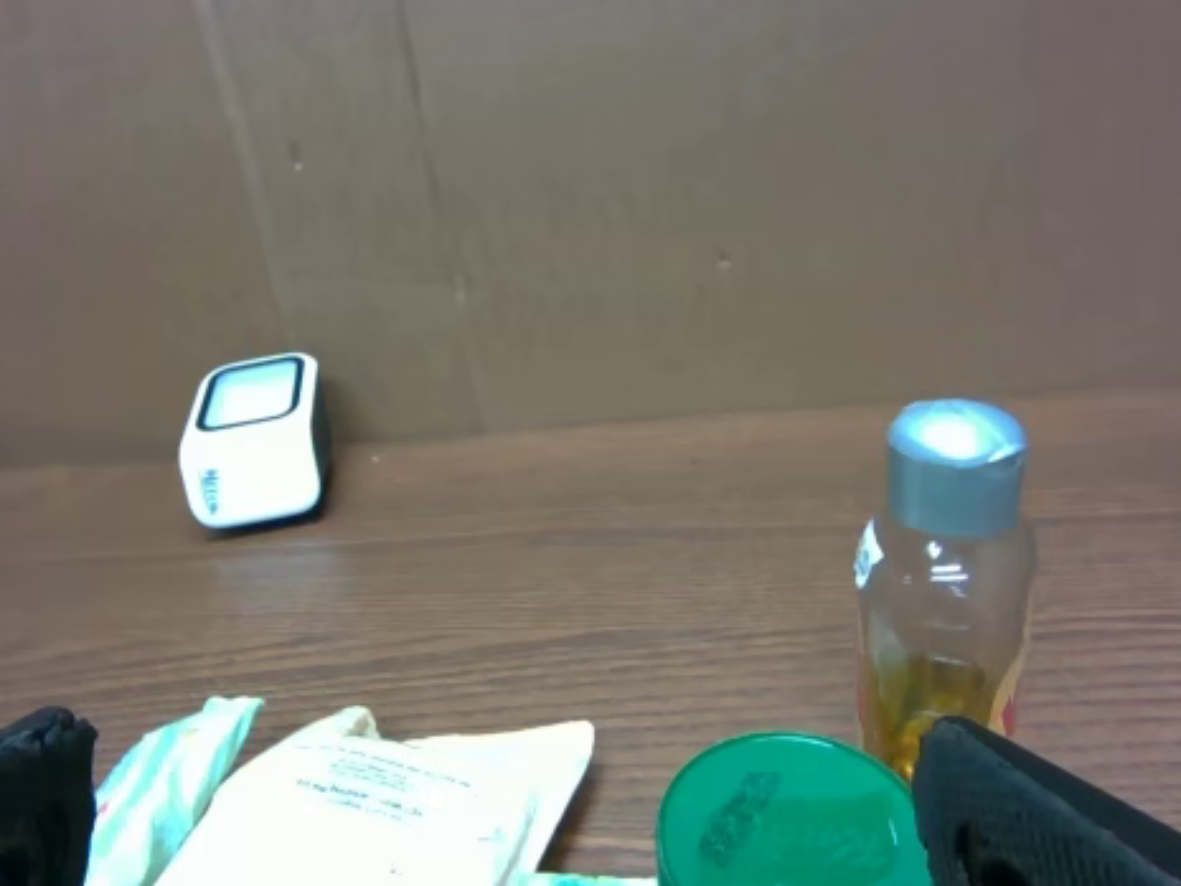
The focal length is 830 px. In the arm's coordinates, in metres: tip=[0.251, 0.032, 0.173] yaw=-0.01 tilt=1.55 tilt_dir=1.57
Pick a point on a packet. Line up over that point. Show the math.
Packet: pixel (361, 823)
Spot straight below the gripper: below the image
Offset right in the image ~ -0.078 m
Offset up in the image ~ 0.122 m
Image right, in the arm's axes = (cos(yaw), sin(yaw)) = (cos(-0.01), sin(-0.01)) = (1.000, -0.010)
Image up, in the arm's axes = (-sin(yaw), cos(yaw)) = (0.010, 1.000)
Move = offset right * image right + offset up * image up = -0.078 * (1.000, -0.010) + 0.122 * (0.010, 1.000) = (-0.077, 0.123) m
Goal = tip + move = (0.251, 0.032) + (-0.077, 0.123) = (0.174, 0.155) m
Length of the move = sqrt((-0.077)**2 + 0.123**2) = 0.145 m
Lined up before moving (within 0.02 m)? 0.145 >= 0.02, so no
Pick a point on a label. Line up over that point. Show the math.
Label: pixel (869, 554)
Spot straight below the gripper: below the image
Offset right in the image ~ 0.084 m
Offset up in the image ~ 0.118 m
Image right, in the arm's axes = (cos(yaw), sin(yaw)) = (cos(-0.01), sin(-0.01)) = (1.000, -0.010)
Image up, in the arm's axes = (-sin(yaw), cos(yaw)) = (0.010, 1.000)
Move = offset right * image right + offset up * image up = 0.084 * (1.000, -0.010) + 0.118 * (0.010, 1.000) = (0.085, 0.117) m
Goal = tip + move = (0.251, 0.032) + (0.085, 0.117) = (0.336, 0.149) m
Length of the move = sqrt(0.085**2 + 0.117**2) = 0.145 m
Lined up before moving (within 0.02 m)? 0.145 >= 0.02, so no
